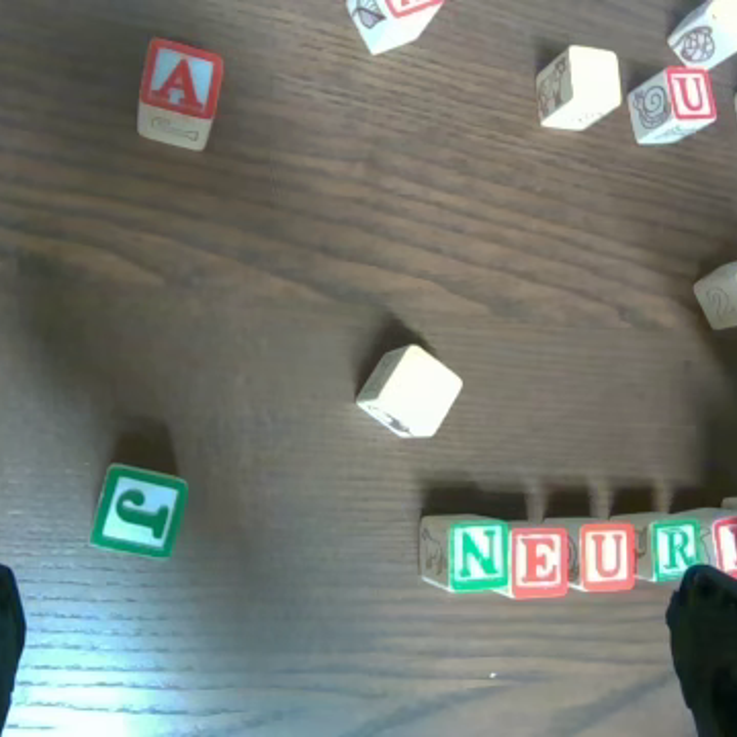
In this image, is the green cube at (142,500) narrower than 4.6 centimetres? Yes or no?
Answer: yes
To grasp the pale-sided cube at (578,82), what opening width is needed? A rough figure will do. Don't use digits.
Answer: four centimetres
Looking at this photo, what's the depth of the pale-sided cube at (578,82)? A rough figure will do. Don't use digits.
Answer: thirty-three centimetres
Find the real distance, not the image one, between the pale-sided cube at (578,82) and the green cube at (142,500). A rough figure will do. Don't use digits.
Answer: twenty-nine centimetres
